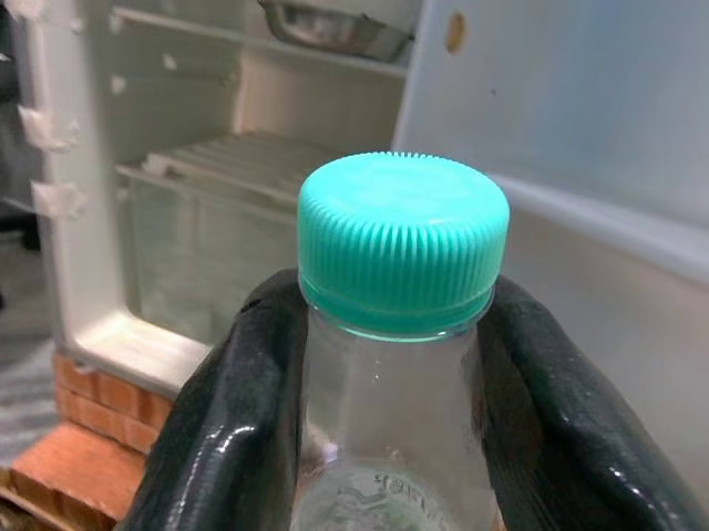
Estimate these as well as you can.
Camera-to-surface at [42, 91] range?
432mm
What distance separates the surface at [540, 350] from the camera?
65mm
Guess how far the surface at [53, 155] is from the lens.
461mm
